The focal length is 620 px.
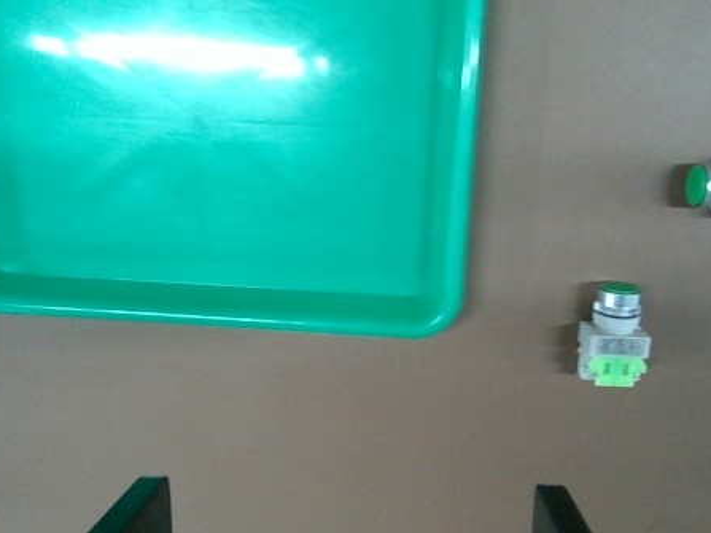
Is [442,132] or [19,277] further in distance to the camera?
[19,277]

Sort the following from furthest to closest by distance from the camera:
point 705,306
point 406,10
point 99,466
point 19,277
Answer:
1. point 99,466
2. point 19,277
3. point 705,306
4. point 406,10

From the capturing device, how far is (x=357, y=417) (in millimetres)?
431

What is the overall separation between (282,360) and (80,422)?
16.0 cm

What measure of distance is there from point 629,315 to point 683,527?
184mm

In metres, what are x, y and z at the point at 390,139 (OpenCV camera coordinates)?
(0.022, -0.078, 0.382)

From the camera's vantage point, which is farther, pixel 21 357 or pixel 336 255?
pixel 21 357

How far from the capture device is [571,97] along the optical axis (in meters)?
0.366

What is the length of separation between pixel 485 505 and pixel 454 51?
311 mm

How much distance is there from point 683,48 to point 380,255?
21.8 cm

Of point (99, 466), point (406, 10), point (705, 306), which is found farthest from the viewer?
point (99, 466)

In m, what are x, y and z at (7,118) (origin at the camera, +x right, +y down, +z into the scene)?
(-0.220, -0.094, 0.405)

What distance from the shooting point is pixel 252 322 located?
1.298ft

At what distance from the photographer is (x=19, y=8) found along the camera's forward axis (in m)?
0.386

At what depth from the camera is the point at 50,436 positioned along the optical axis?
45.9cm

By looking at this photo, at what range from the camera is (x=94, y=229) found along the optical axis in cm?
41.7

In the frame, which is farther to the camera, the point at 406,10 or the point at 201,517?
the point at 201,517

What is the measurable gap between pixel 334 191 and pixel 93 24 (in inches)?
6.92

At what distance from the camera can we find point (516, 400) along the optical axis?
417 millimetres

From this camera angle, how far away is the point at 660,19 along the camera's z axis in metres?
0.350

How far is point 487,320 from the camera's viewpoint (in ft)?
1.329

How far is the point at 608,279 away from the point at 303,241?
0.199m

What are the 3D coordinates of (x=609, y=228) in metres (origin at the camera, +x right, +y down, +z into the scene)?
(0.161, -0.024, 0.382)
